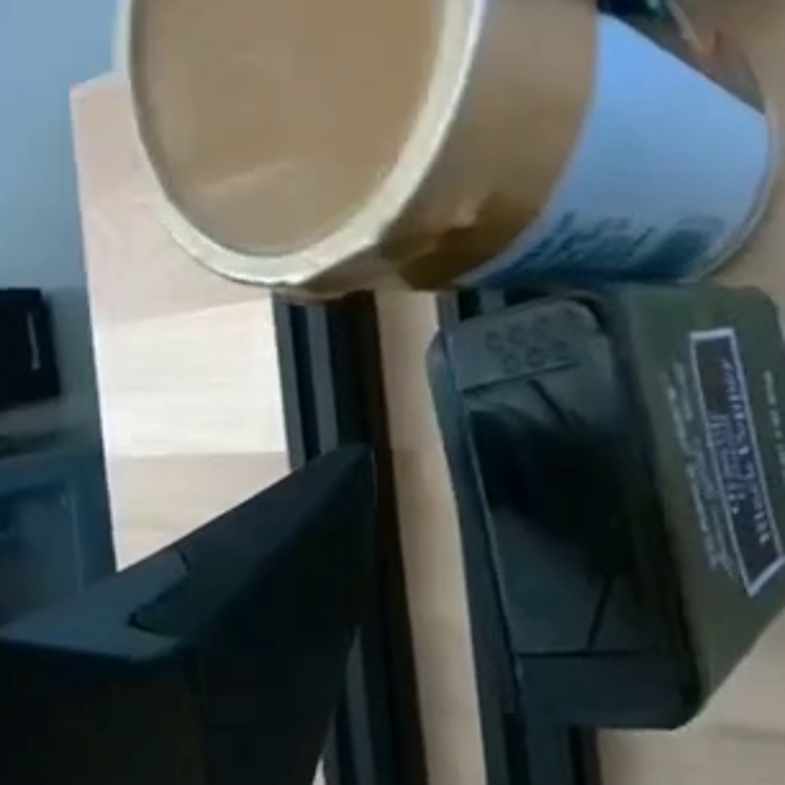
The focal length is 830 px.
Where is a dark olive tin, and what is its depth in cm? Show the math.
Position in the image: (668, 504)
Opposite edges: (591, 291), (694, 714)
Span in pixels = √((694 − 591)² + (714 − 291)²) = 435 px
Actual span ≈ 5.9 cm
Depth = focal length × actual span / span in pixels = 830 × 5.9 / 435 = 11.3 cm
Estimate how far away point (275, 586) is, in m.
0.07
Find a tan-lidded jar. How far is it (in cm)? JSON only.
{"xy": [424, 106], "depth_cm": 8.5}
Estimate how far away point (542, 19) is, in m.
0.09
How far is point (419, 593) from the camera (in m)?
0.23
